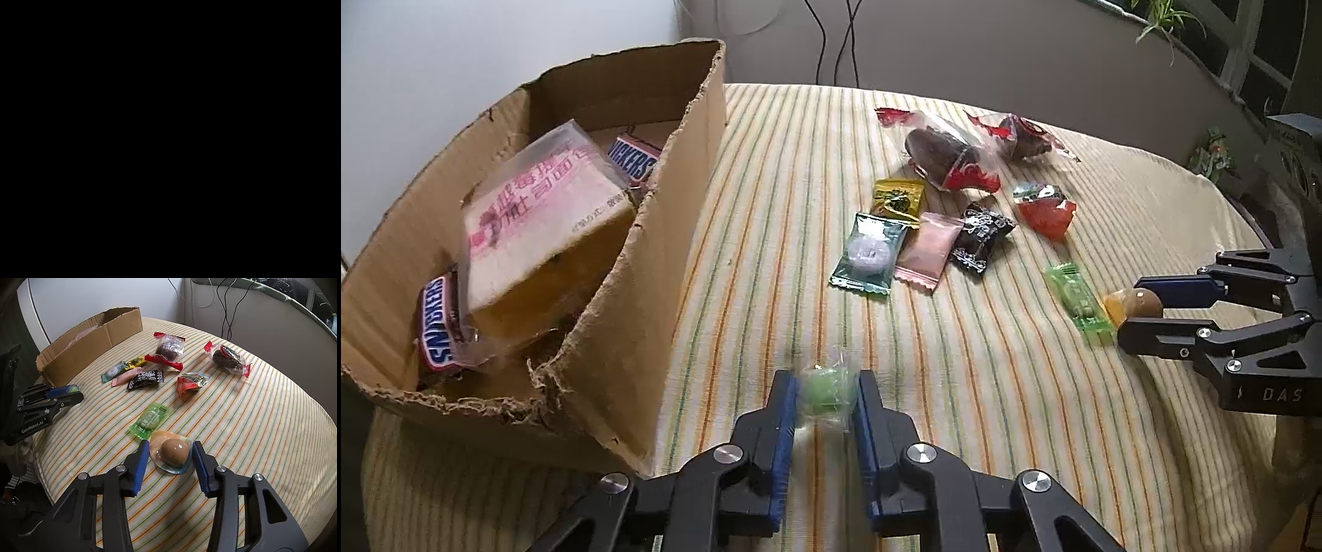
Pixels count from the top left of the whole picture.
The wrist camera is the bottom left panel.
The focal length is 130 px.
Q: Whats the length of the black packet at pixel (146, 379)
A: 0.049m
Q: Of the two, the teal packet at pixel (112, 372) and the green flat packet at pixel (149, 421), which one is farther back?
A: The teal packet
